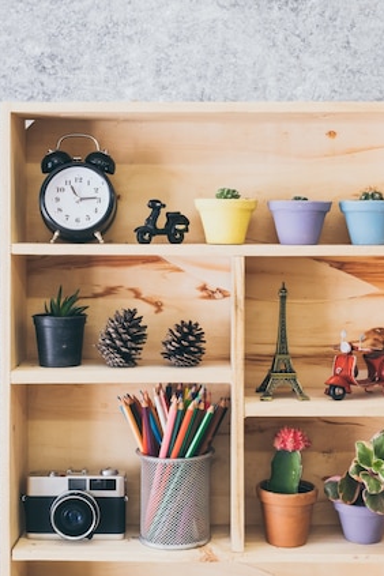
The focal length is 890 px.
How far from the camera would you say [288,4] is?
1821 millimetres

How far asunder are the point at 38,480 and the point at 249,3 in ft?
3.40

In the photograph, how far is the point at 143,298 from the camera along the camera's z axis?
167 centimetres

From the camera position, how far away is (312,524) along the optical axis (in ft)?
5.47

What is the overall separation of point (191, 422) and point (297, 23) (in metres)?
0.85

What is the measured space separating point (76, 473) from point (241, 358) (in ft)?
1.30

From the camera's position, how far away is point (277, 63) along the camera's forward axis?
182 centimetres

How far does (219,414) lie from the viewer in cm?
157

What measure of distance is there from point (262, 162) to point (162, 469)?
588 mm

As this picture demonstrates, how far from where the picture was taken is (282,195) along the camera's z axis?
165cm

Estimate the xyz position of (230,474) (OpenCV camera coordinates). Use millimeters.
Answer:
(70, 336, 1594)

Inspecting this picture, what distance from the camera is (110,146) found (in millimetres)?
1656

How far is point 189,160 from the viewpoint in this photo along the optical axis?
165 cm

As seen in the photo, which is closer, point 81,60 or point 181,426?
point 181,426

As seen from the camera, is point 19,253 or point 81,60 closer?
point 19,253

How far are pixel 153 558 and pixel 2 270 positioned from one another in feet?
1.81

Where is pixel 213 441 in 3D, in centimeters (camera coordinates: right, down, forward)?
(4, 29, 165)

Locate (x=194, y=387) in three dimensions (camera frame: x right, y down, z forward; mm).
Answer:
(4, 181, 1612)

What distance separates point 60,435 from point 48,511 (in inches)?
6.1

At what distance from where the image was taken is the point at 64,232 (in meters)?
1.57

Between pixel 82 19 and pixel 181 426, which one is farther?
pixel 82 19
